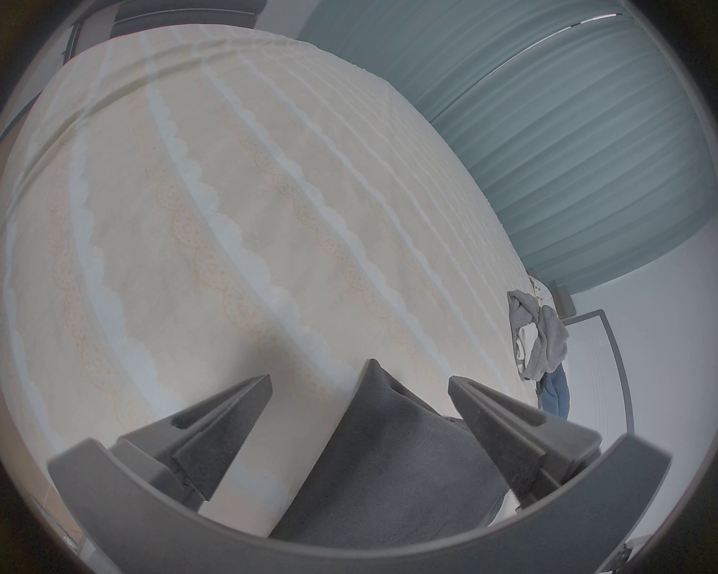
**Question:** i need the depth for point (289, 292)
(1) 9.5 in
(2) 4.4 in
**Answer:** (2) 4.4 in

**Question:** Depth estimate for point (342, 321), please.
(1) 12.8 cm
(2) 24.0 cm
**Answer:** (1) 12.8 cm

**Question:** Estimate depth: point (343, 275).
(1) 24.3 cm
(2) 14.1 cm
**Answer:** (2) 14.1 cm

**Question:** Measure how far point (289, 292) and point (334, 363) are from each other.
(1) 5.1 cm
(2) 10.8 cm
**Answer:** (1) 5.1 cm

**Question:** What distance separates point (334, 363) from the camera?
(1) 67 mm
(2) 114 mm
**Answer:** (2) 114 mm

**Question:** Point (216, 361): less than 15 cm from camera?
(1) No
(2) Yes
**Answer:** (2) Yes

